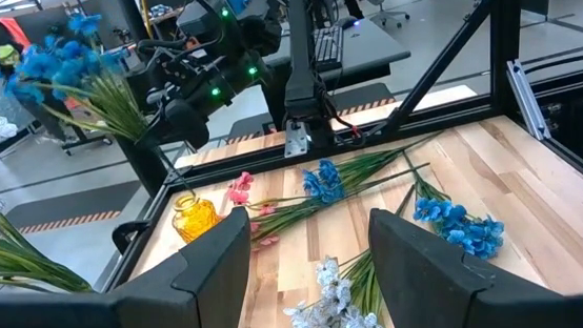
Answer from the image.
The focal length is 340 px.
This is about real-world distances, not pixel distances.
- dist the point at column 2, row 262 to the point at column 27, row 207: 3710 mm
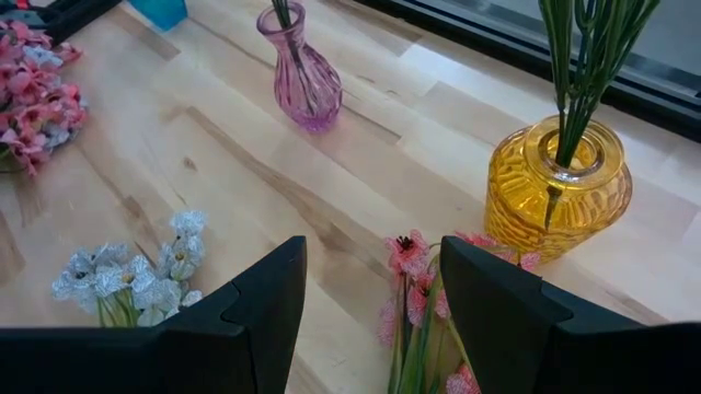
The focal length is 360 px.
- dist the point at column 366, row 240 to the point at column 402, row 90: 159 mm
